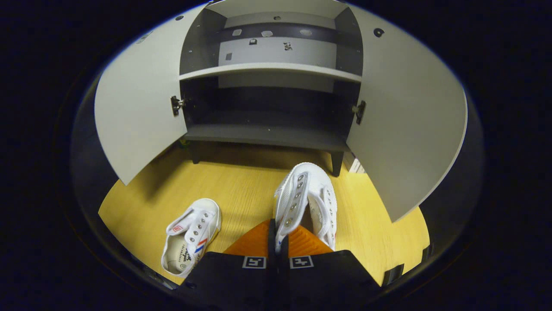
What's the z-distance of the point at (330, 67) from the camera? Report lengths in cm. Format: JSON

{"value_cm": 41.1}

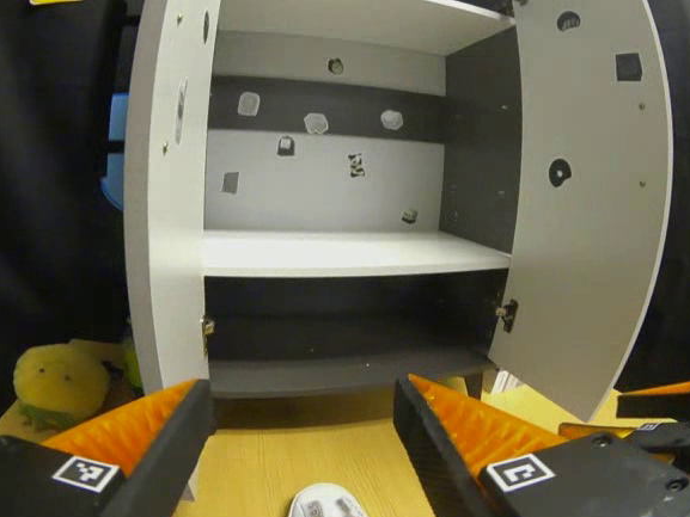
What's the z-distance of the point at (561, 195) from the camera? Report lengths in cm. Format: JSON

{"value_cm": 46.0}

